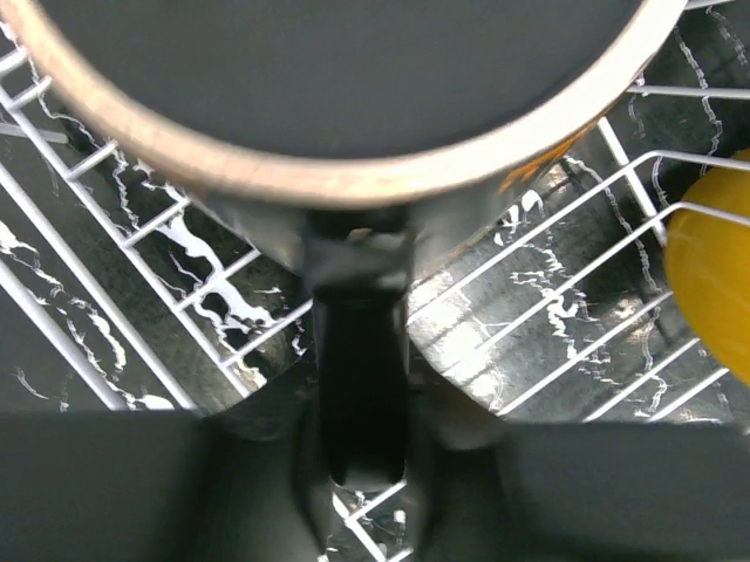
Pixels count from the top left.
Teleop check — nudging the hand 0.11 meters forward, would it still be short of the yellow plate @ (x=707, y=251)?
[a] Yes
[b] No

[b]

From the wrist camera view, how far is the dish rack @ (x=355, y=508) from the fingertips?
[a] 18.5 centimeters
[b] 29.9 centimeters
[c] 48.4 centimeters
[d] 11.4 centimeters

[d]

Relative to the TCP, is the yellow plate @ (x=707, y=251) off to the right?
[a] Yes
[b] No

[a]

